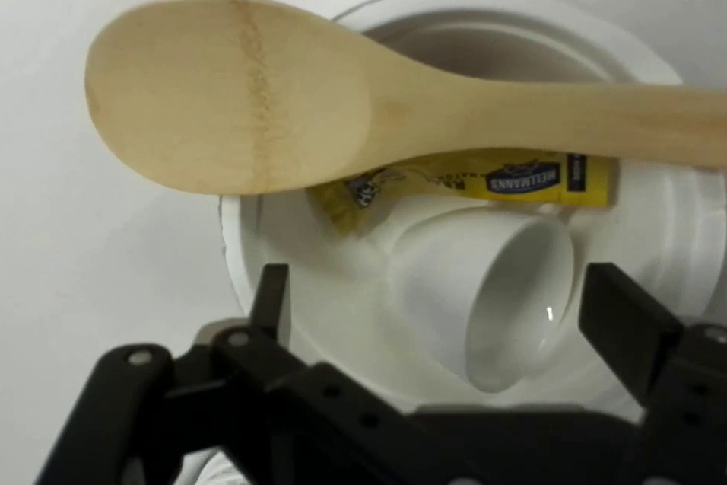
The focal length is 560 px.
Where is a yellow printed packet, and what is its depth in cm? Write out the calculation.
Location: (503, 175)
Endpoints: (317, 201), (613, 170)
Span in pixels = √((613 − 317)² + (201 − 170)²) = 298 px
Physical span ≈ 10.2 cm
Distance from the camera = focal length × physical span ÷ span in pixels = 560 × 10.2 ÷ 298 = 19.2 cm
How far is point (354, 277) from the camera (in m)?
0.21
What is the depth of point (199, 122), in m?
0.15
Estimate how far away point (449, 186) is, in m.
0.20
